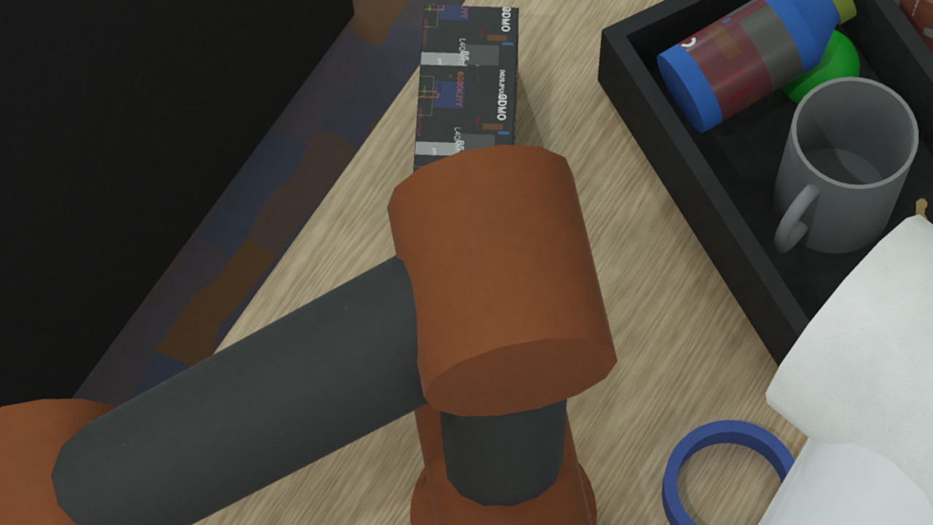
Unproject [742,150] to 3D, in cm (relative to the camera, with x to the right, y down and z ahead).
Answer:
(20.6, -8.3, 151.4)

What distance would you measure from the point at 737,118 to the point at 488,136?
215mm

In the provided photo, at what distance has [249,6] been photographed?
2.004 m

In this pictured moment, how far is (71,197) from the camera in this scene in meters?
1.856

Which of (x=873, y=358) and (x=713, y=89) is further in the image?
(x=713, y=89)

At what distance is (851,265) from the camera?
147.4 cm

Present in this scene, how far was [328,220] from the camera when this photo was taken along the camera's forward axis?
149.9 cm

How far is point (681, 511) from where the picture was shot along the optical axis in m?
1.379

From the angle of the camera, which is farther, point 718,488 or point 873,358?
point 718,488

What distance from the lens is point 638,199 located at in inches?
59.13

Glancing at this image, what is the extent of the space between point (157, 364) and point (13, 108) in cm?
50.1

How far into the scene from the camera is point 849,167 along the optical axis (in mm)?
1502

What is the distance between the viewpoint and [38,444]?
1076 mm

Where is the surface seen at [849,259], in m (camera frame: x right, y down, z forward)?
(0.279, -0.002, 1.476)

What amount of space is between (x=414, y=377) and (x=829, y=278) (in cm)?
55.1

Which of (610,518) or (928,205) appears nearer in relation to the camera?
(610,518)

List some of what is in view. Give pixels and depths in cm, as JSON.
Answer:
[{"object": "mug", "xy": [847, 151], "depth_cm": 150.7}]

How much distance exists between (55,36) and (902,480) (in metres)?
1.037
